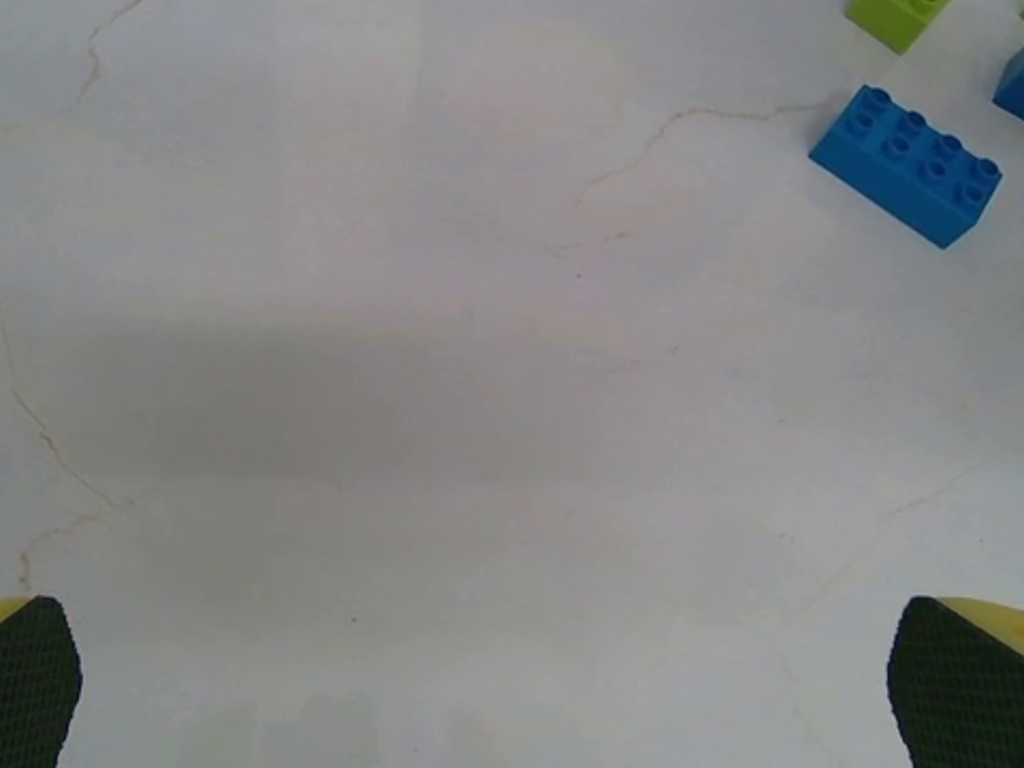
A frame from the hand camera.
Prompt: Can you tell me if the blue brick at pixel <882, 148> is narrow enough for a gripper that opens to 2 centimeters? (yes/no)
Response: no

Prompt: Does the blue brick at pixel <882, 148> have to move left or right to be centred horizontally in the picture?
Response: left

